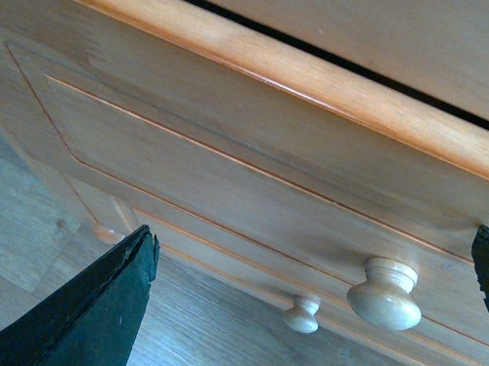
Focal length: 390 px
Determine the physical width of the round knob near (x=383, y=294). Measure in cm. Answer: My estimate is 1.8 cm.
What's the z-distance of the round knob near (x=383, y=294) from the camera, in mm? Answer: 121 mm, roughly.
